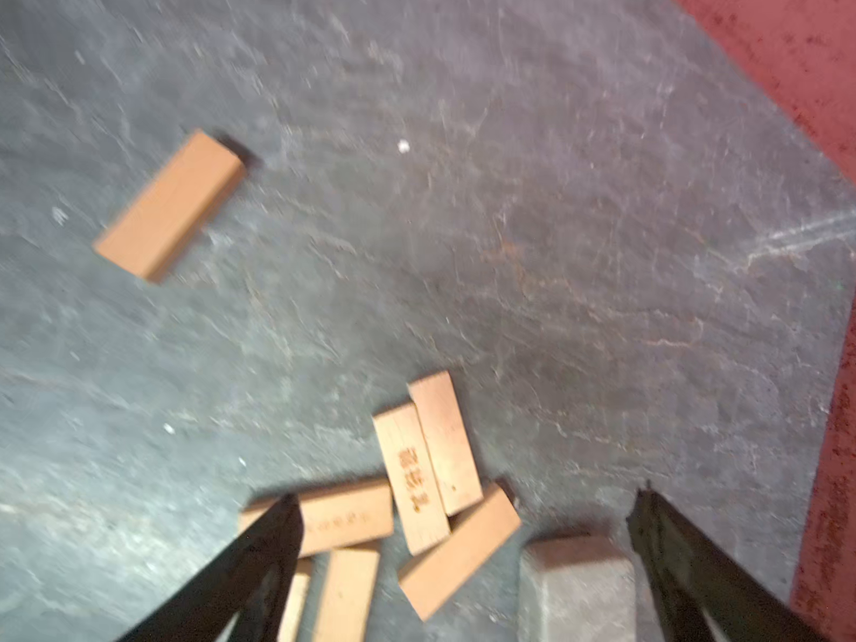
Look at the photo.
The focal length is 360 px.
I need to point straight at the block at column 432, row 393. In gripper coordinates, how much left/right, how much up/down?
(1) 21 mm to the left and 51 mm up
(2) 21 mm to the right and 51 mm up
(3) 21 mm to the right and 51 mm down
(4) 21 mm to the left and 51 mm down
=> 4
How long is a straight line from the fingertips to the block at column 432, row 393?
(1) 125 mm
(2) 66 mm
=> 1
